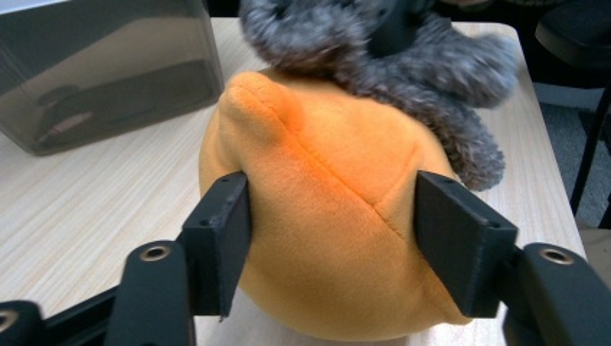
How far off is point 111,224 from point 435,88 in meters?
0.232

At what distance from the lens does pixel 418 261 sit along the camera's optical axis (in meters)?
0.090

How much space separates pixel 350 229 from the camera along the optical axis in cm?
8.4

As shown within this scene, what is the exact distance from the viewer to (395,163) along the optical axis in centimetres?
8.7

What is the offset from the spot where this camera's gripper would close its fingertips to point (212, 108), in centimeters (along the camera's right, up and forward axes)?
(-10.4, 7.3, 20.6)

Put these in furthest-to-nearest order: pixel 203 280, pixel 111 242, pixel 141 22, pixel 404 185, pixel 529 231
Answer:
pixel 141 22, pixel 111 242, pixel 529 231, pixel 404 185, pixel 203 280

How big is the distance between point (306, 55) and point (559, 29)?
286 mm

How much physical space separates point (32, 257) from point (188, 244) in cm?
22.5

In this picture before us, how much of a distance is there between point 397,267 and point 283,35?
7.9 centimetres

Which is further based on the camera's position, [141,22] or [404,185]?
[141,22]

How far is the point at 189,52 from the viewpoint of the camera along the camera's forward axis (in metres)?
0.281

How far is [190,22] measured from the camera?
265 millimetres

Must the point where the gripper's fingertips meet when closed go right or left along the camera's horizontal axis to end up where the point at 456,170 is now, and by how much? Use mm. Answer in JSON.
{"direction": "right", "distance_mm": 49}

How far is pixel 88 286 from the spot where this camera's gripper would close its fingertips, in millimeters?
178

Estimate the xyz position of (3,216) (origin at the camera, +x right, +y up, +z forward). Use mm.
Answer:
(-235, -34, 242)

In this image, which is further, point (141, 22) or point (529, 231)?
point (141, 22)

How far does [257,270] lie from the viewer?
0.092 m

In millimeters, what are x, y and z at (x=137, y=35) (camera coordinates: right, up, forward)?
(-137, 113, 254)

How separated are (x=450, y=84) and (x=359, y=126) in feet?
0.135

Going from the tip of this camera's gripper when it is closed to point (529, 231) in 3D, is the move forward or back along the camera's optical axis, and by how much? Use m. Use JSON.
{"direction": "forward", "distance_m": 0.077}

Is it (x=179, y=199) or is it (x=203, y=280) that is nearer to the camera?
(x=203, y=280)

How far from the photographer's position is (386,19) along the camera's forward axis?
0.101 metres

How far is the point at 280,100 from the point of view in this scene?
3.28 inches

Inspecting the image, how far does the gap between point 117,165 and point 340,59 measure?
0.246 meters

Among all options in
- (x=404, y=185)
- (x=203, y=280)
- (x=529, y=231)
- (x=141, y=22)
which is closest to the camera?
(x=203, y=280)

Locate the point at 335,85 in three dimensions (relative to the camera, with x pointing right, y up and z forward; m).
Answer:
(0.010, 0.029, 0.102)

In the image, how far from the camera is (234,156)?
0.091 m
